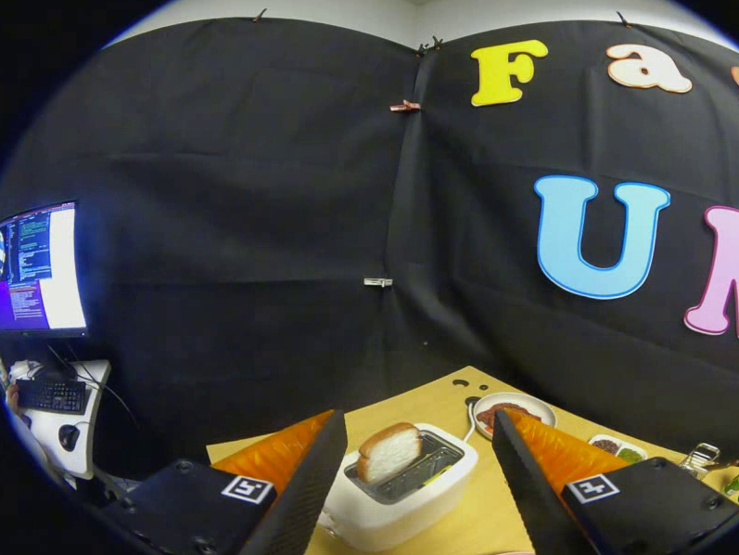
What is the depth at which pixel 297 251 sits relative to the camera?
869 mm

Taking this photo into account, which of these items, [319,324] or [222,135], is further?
[319,324]

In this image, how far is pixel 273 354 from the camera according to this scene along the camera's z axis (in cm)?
85.9

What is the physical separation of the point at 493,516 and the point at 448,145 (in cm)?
110.7

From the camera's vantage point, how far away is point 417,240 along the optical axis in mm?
1005

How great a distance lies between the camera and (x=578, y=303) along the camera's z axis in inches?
22.65

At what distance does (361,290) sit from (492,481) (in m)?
0.753

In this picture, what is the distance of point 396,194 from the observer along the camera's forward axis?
3.365ft

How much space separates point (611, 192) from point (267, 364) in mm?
1046

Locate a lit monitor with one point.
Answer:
[36,268]

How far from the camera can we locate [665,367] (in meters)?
0.380

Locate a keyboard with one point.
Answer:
(51, 396)

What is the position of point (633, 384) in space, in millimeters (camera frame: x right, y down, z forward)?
(572, 269, 440)

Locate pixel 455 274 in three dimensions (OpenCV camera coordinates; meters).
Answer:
(0.260, -0.013, 0.897)

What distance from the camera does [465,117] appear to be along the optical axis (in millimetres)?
826

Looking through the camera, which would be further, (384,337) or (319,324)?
(384,337)

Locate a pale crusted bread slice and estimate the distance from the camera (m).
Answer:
(388,451), 0.278 m

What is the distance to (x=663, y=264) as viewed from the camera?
0.399m

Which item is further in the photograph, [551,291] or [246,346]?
[246,346]

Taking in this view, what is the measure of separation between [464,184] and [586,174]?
38.0cm
